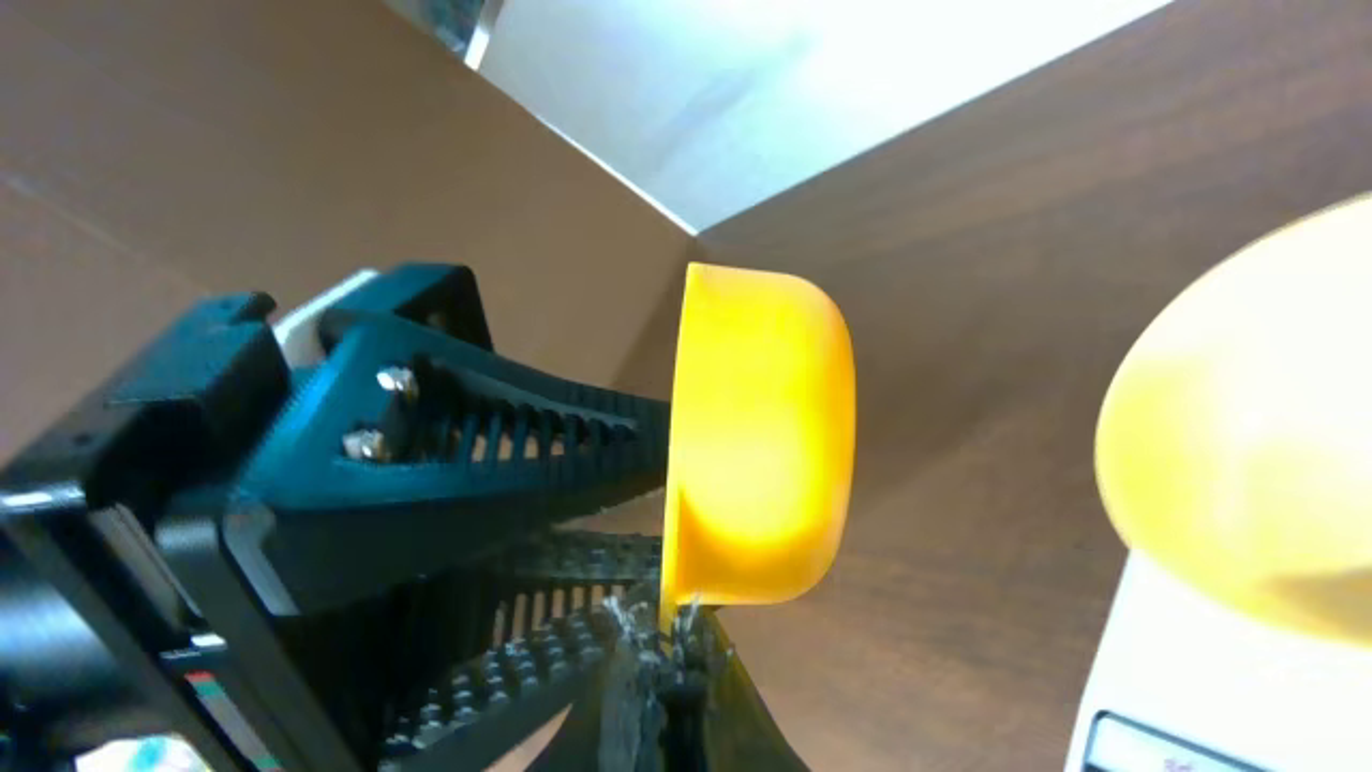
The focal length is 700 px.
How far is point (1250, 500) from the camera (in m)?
0.200
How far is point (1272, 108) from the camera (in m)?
0.327
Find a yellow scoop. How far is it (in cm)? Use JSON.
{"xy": [759, 457], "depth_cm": 10.3}
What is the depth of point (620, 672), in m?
0.072
